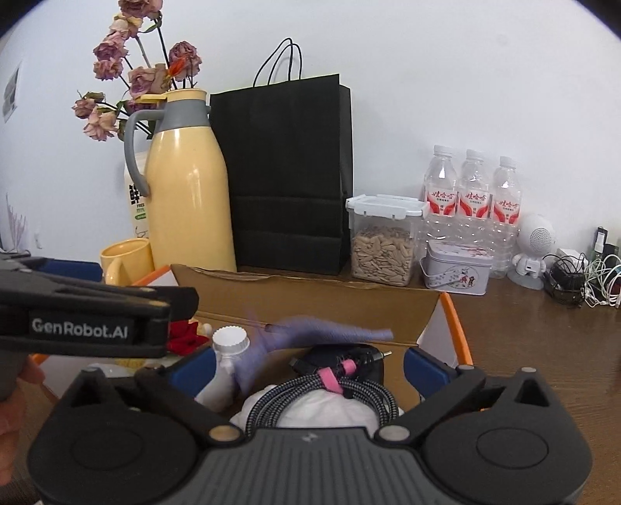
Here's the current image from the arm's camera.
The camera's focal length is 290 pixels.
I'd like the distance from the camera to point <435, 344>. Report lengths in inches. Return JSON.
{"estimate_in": 9.7}

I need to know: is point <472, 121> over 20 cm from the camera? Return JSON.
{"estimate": true}

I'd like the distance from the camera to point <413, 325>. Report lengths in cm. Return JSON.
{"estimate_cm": 29.3}

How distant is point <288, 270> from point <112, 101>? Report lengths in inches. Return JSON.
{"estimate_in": 31.0}

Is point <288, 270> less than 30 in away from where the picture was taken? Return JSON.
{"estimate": true}

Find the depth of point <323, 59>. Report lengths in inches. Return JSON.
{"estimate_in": 17.5}

